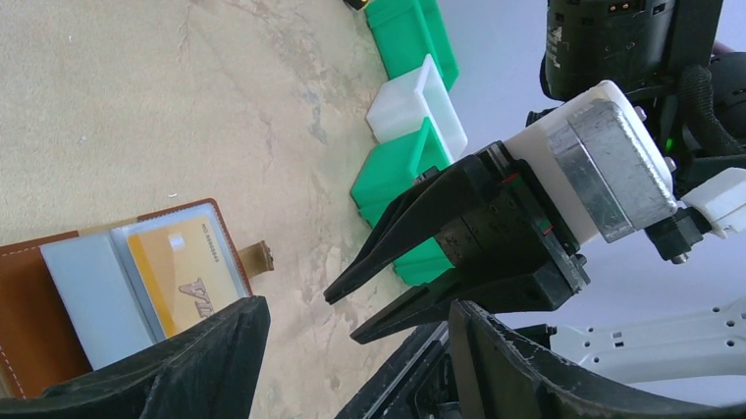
Question: State whether the gold credit card at [175, 250] appears left or right of the gripper.
Answer: left

Question: Does the leather cover at [10, 298] sit on the left-hand side of the gripper in this picture?
Answer: yes

